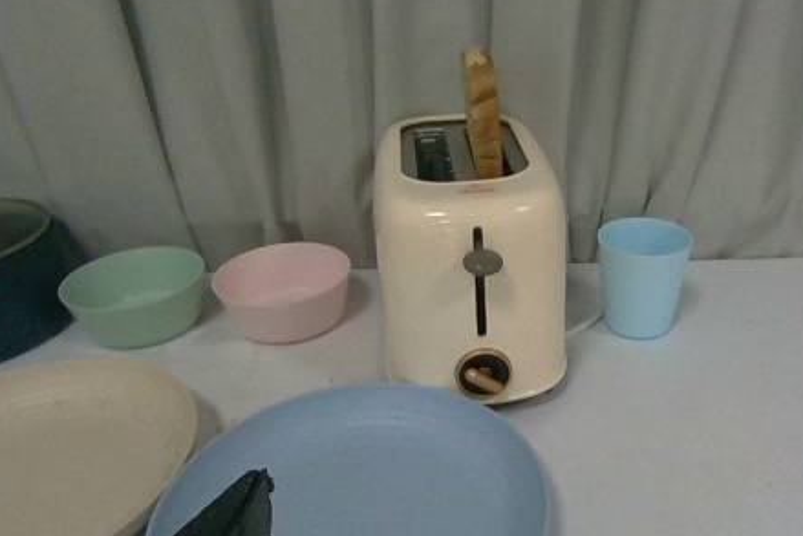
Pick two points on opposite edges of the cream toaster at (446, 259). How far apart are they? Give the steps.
Actual span ≈ 12.7 cm
Edge pixels: (377, 259), (566, 259)
Apparent span = 566 - 377 = 189 px
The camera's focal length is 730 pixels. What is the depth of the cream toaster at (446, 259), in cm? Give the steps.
Distance = focal length · actual span / apparent span = 730 · 12.7 / 189 = 49.1 cm
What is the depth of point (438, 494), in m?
0.46
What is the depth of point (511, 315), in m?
0.49
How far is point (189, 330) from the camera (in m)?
0.64
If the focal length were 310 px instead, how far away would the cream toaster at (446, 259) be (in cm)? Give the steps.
Distance = focal length · actual span / apparent span = 310 · 12.7 / 189 = 20.8 cm
